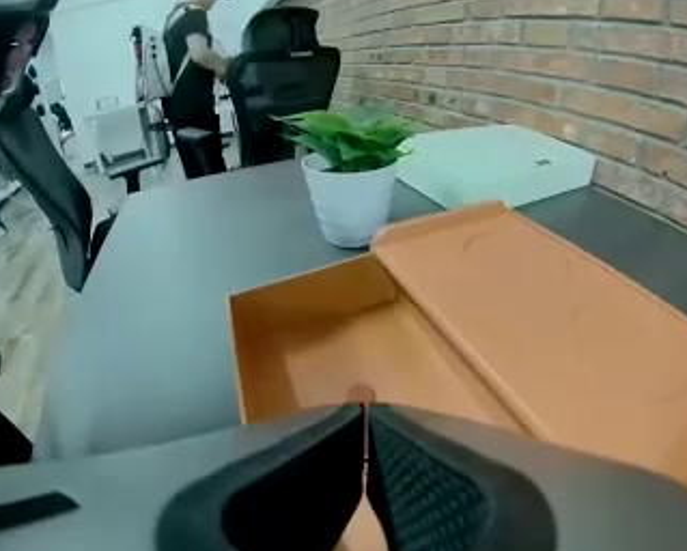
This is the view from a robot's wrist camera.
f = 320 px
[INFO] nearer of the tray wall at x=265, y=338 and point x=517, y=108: The tray wall at x=265, y=338
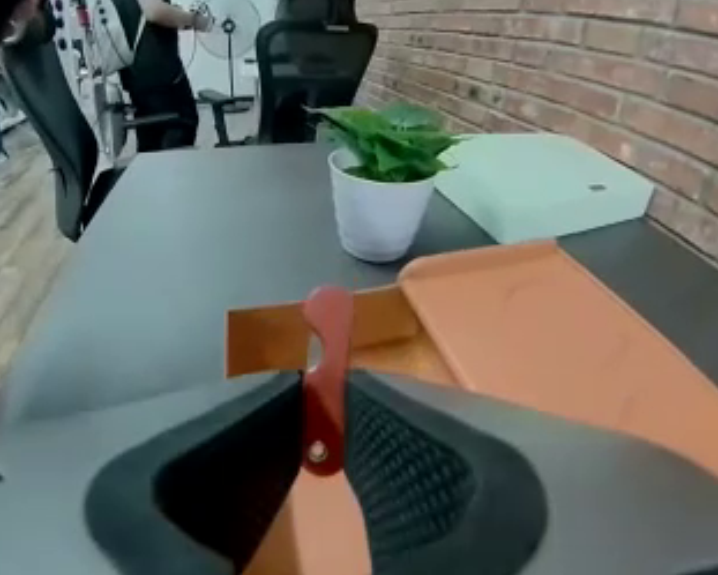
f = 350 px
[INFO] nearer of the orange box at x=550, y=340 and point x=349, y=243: The orange box at x=550, y=340
